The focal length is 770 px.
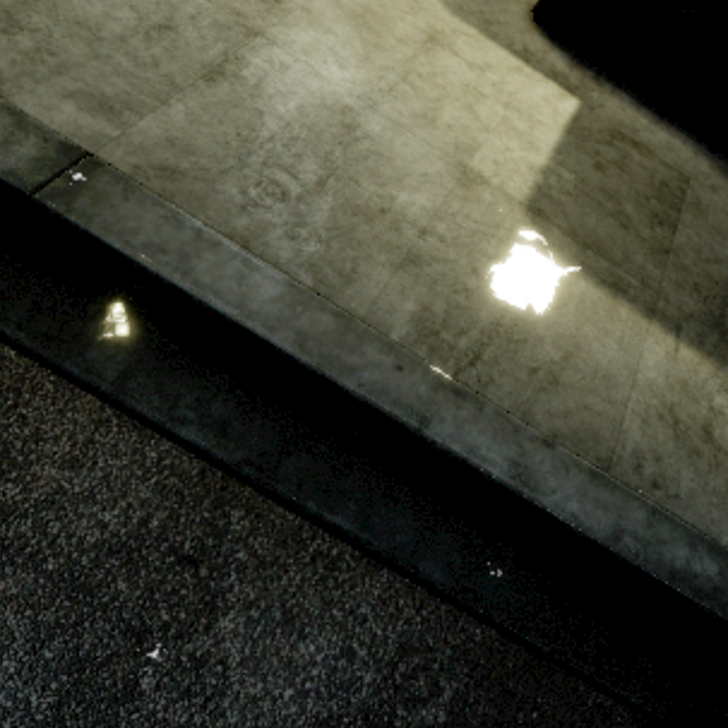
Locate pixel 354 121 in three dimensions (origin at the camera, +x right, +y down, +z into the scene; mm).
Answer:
(-26, -1244, 3894)

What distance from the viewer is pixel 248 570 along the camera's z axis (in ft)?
9.44

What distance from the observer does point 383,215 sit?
11.9 feet

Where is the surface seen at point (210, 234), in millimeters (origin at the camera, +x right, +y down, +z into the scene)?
(-585, -534, 3212)

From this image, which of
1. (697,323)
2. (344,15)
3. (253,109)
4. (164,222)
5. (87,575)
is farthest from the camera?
(344,15)

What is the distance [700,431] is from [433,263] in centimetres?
153

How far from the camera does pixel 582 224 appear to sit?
13.4 feet

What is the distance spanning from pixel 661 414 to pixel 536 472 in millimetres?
856

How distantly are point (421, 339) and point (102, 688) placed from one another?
5.41 ft

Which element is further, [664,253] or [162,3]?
[664,253]

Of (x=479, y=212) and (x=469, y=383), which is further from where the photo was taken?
(x=479, y=212)

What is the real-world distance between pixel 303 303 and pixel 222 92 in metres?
1.22

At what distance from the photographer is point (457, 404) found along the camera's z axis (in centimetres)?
315

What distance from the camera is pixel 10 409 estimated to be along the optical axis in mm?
2932

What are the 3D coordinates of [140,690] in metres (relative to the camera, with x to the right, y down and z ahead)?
(-0.65, 0.99, 2.60)

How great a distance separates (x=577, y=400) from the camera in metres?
3.40

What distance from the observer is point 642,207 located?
4.35 meters

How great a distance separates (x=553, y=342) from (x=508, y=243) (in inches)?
23.3

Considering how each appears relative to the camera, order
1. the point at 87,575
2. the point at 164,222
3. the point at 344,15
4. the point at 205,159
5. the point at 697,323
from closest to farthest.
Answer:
the point at 87,575 → the point at 164,222 → the point at 205,159 → the point at 697,323 → the point at 344,15

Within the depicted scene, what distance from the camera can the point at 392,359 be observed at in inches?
125

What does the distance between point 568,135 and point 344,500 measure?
273 centimetres

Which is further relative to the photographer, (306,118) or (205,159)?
(306,118)

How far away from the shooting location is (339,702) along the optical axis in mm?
2738
